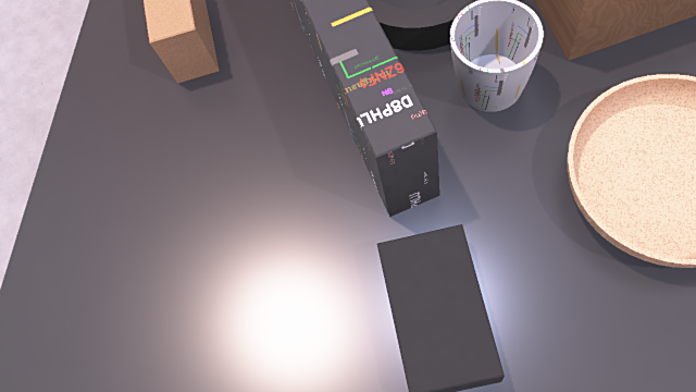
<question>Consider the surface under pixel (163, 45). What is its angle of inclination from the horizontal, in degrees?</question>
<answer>~89°.</answer>
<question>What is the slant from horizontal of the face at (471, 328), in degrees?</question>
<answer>~0°.</answer>
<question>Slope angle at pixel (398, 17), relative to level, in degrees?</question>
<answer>~0°.</answer>
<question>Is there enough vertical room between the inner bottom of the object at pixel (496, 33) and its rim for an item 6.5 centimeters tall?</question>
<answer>No.</answer>
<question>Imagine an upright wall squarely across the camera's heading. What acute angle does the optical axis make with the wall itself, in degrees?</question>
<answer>~25°.</answer>
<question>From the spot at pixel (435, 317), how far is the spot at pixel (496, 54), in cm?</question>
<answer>~17.5 centimeters.</answer>
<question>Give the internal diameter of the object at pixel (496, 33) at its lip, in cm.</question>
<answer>~4.6 centimeters.</answer>
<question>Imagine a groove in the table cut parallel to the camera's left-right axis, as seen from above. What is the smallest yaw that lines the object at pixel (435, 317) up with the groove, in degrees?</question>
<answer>~79°.</answer>
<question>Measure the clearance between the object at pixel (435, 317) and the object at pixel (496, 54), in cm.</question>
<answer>~8.0 centimeters.</answer>
